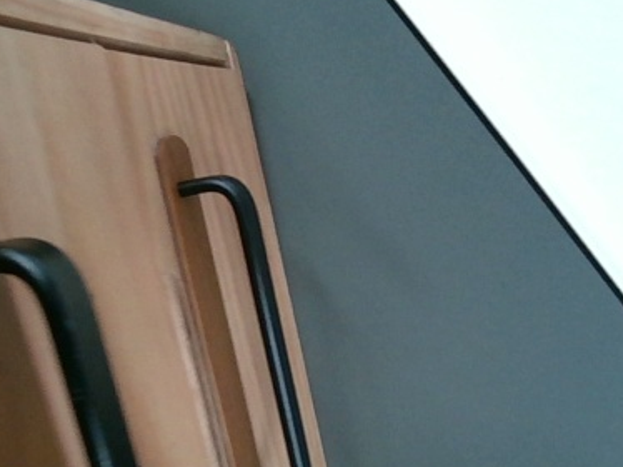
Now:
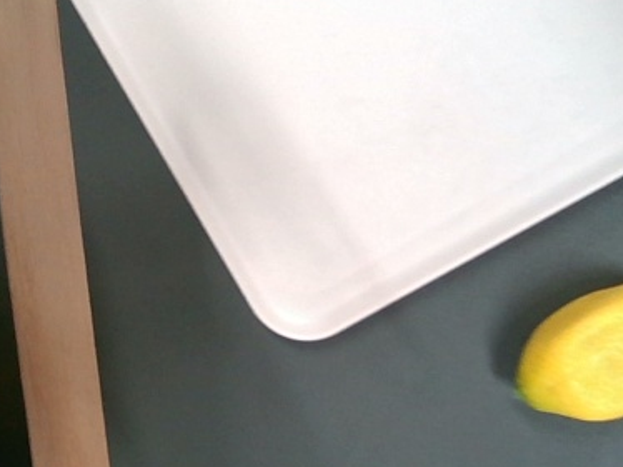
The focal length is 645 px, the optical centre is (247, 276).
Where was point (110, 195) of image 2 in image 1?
[456, 216]
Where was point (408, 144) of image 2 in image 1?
out of view
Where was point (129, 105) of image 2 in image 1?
[475, 121]
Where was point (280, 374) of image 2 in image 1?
out of view
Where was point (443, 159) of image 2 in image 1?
out of view
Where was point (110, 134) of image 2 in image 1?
[454, 152]
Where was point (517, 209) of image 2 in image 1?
out of view
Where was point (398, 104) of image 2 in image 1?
out of view
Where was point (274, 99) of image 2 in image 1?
out of view
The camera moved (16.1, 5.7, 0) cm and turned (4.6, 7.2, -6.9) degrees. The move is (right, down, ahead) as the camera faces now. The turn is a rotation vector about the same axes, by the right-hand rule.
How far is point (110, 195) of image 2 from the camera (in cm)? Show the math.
Same point in image 1: (456, 216)
Lens distortion: small
Corrected for the turn = (456, 216) rotated by (-4.6, -7.2, 6.9) degrees = (372, 289)
Parallax in x = 372 - 110 = 262 px
Pixels from centre = 372 - 247 = 125 px
Depth = (focal length * move right - pixels from centre * move ahead) / parallax = (645 * 16.1 - 125 * 0) / 262 = (10384.5 - 0) / 262 = 10384.5 / 262 = 39.6 cm
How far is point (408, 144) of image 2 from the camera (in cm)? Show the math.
Same point in image 1: out of view, so can't triangulate
Depth by eye ≈ 34.6 cm
